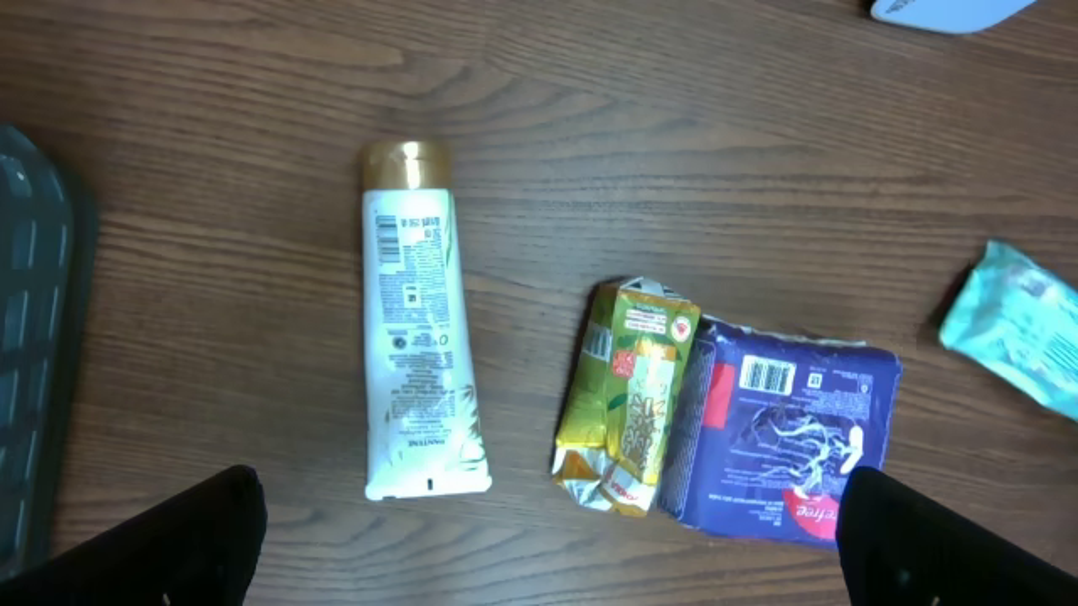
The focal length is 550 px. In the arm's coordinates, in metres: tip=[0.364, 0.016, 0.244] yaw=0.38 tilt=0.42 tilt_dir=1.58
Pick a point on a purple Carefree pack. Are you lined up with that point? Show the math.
Purple Carefree pack: at (787, 396)
Where the gripper would land: (473, 330)
Gap right in the picture ~ 0.178 m
Gap up in the picture ~ -0.034 m
Picture right, in the arm's axes = (cos(yaw), sin(yaw)) = (cos(0.38), sin(0.38)) = (0.929, 0.371)
Picture up, in the arm's axes = (-sin(yaw), cos(yaw)) = (-0.371, 0.929)
Move = gap right * picture right + gap up * picture up = 0.178 * (0.929, 0.371) + (-0.034) * (-0.371, 0.929) = (0.178, 0.034) m
New position = tip + move = (0.364, 0.016) + (0.178, 0.034) = (0.542, 0.050) m
Length of the move = sqrt(0.178**2 + 0.034**2) = 0.181 m
Lined up (within 0.02 m)? 0.181 >= 0.02, so no
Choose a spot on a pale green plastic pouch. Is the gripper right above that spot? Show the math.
Pale green plastic pouch: at (1013, 318)
Where the gripper would land: (473, 330)
Gap right in the picture ~ 0.367 m
Gap up in the picture ~ 0.008 m
Picture right, in the arm's axes = (cos(yaw), sin(yaw)) = (cos(0.38), sin(0.38)) = (0.929, 0.371)
Picture up, in the arm's axes = (-sin(yaw), cos(yaw)) = (-0.371, 0.929)
Move = gap right * picture right + gap up * picture up = 0.367 * (0.929, 0.371) + 0.008 * (-0.371, 0.929) = (0.338, 0.144) m
New position = tip + move = (0.364, 0.016) + (0.338, 0.144) = (0.702, 0.160) m
Length of the move = sqrt(0.338**2 + 0.144**2) = 0.367 m
Lined up (within 0.02 m)? 0.367 >= 0.02, so no
